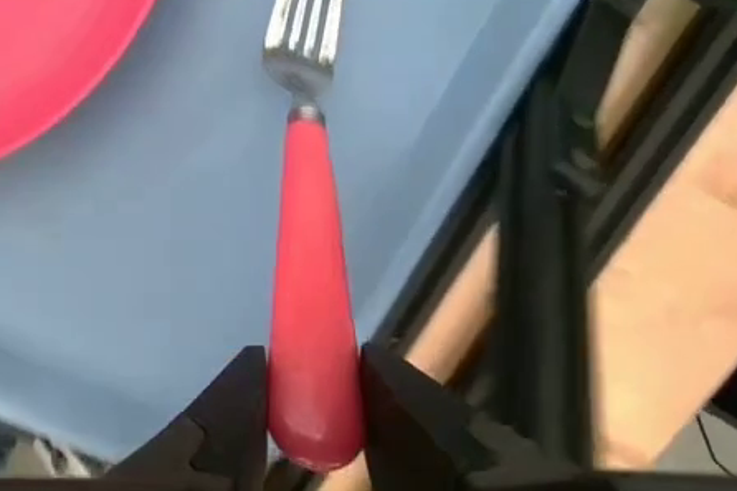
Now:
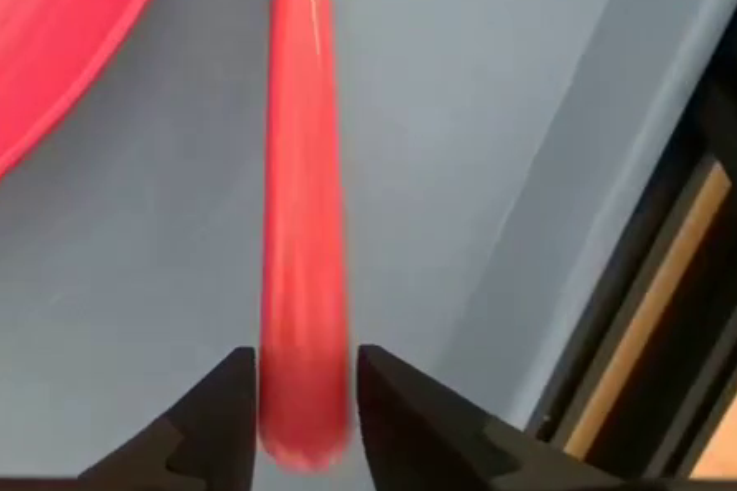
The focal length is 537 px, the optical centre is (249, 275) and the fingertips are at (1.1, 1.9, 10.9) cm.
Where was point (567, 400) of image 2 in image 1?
[411, 318]
